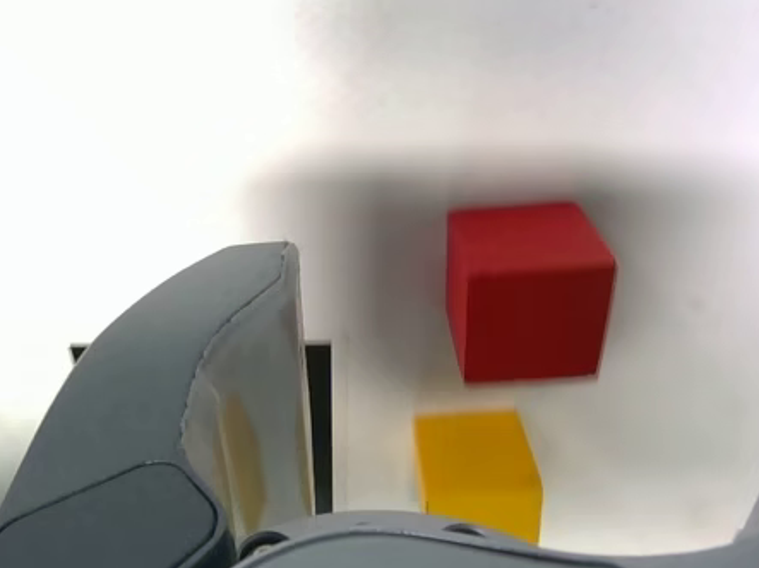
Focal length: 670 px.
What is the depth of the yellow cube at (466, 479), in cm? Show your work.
True span ≈ 4.2 cm
Opposite edges: (420, 483), (538, 474)
Span in the image = √((538 - 420)² + (483 - 474)²) = 118 px
Distance from the camera = focal length · true span / span in the image = 670 · 4.2 / 118 = 23.8 cm
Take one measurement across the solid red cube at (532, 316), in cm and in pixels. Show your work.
True span ≈ 5.3 cm
Opposite edges: (526, 206), (536, 379)
Span in the image = √((536 - 526)² + (379 - 206)²) = 173 px
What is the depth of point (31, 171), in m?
0.211
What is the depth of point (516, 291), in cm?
18.9
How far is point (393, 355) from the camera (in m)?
0.246
